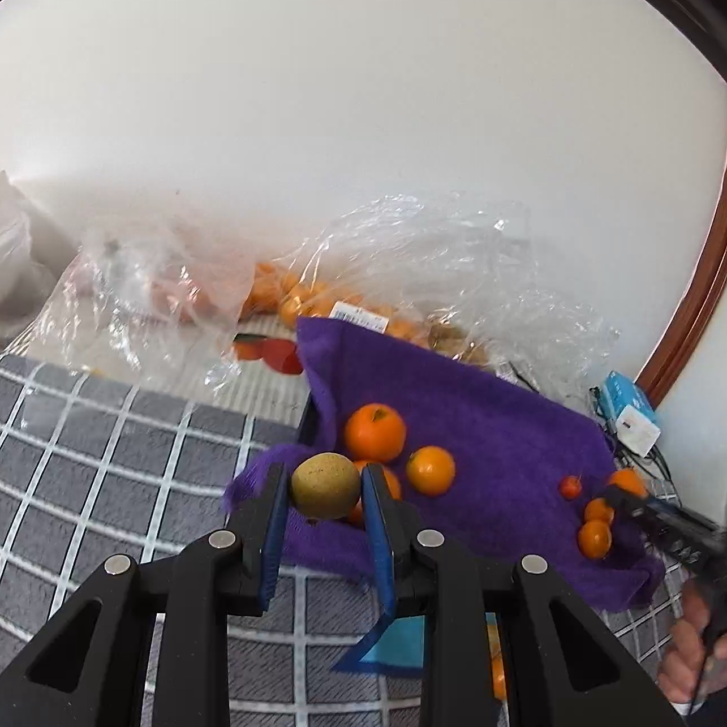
How wide should I open the fingers to get around the round brownish-green fruit at (326, 485) in m?
0.023 meters
Using depth, how far is the purple fleece towel at (472, 422) from the round brownish-green fruit at (326, 485) in m?
0.240 meters
Out of the grey checked cloth at (47, 444) and the round brownish-green fruit at (326, 485), which is closer in?
The round brownish-green fruit
